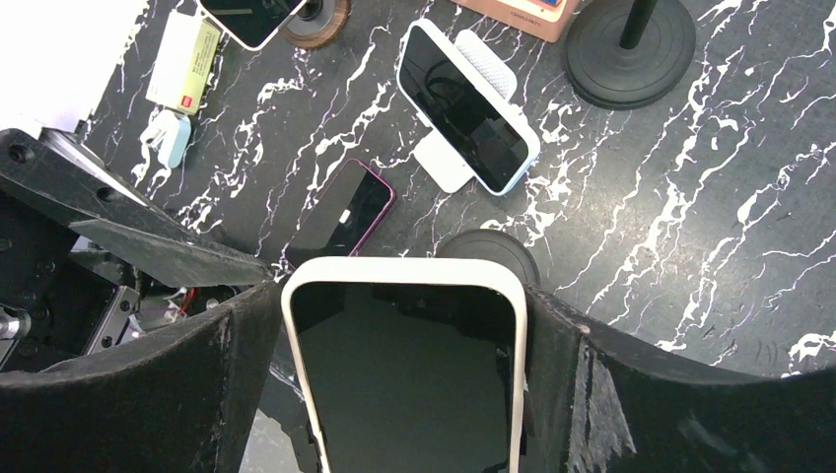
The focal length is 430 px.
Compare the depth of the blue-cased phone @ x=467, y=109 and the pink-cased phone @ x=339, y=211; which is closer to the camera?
the blue-cased phone

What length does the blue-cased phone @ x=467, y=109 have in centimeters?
around 15.2 centimeters

